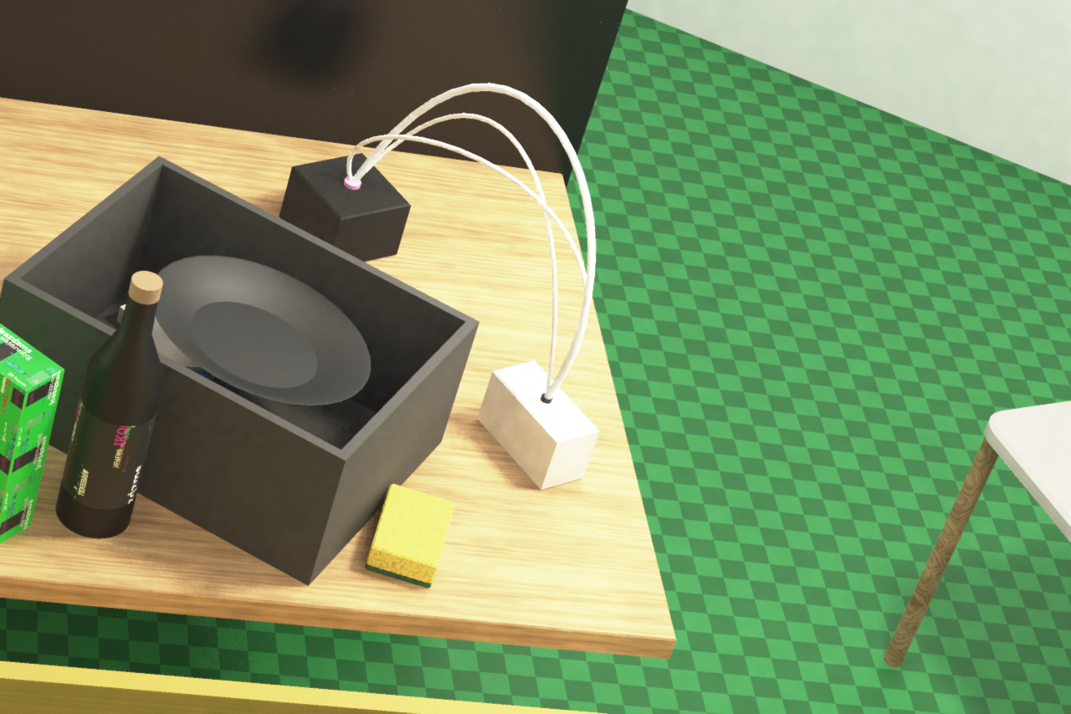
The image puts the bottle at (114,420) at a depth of two hundred ninety-five centimetres.
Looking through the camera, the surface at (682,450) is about four hundred sixty-nine centimetres away.
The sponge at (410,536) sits three hundred twelve centimetres from the camera.
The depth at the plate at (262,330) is three hundred eighteen centimetres.
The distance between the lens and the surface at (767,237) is five hundred twenty-one centimetres.
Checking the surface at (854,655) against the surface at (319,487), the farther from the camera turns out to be the surface at (854,655).
